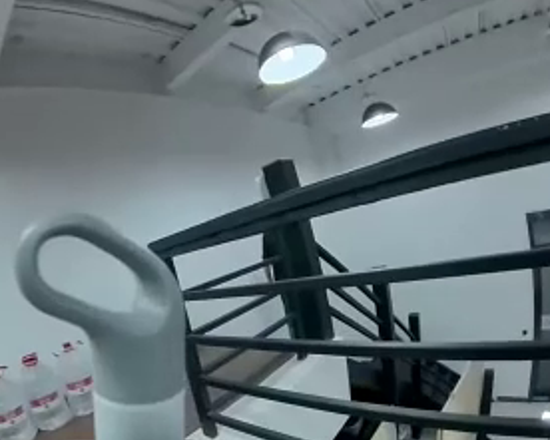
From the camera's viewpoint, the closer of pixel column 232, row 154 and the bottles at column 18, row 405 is the bottles at column 18, row 405.
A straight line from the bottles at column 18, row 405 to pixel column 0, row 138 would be 203 cm long.
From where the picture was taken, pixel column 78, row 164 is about 220 cm away.
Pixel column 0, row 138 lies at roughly 169 cm from the camera.
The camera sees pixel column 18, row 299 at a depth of 154 cm.
